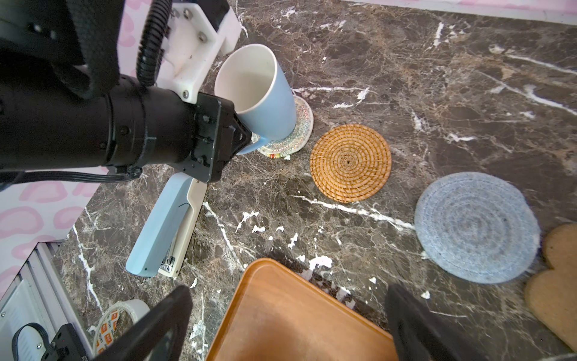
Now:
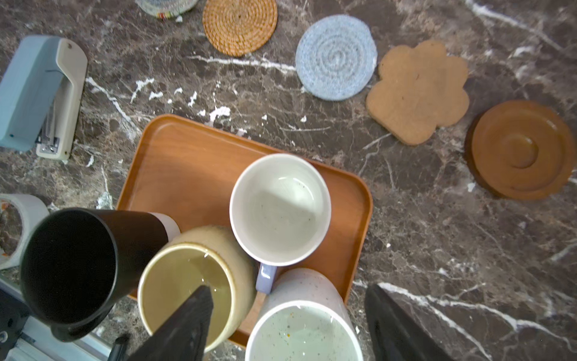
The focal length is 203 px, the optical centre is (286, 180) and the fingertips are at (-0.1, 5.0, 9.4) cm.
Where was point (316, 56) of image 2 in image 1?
[444, 219]
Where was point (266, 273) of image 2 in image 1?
out of view
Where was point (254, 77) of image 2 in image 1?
[362, 229]
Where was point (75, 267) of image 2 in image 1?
out of view
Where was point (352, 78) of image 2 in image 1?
[501, 257]
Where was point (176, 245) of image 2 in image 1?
out of view
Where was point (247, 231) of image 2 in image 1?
out of view
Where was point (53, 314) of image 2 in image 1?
out of view
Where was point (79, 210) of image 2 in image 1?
out of view
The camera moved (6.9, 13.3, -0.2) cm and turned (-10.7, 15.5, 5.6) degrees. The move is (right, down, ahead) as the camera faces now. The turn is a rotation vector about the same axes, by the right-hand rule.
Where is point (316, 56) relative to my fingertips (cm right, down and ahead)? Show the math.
In image 1: (444, 219)
Lens distortion: small, but non-square pixels can throw off triangulation
Estimated depth ≈ 26.6 cm
Right of the camera ≈ 4.0 cm
Down from the camera ≈ -15.2 cm
From the fingertips = (right, down, depth) − fingertips = (4.0, -15.2, 26.6) − (-0.1, 5.0, 9.4) = (4.1, -20.2, 17.2) cm
If I closed now, would that point be between the fingertips? no
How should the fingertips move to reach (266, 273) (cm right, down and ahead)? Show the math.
In image 1: out of view, so can't triangulate
Estimated depth ≈ 18.0 cm
Right of the camera ≈ -1.8 cm
Down from the camera ≈ 7.8 cm
From the fingertips = (right, down, depth) − fingertips = (-1.8, 7.8, 18.0) − (-0.1, 5.0, 9.4) = (-1.7, 2.8, 8.6) cm
If I closed now, would that point be between the fingertips? no
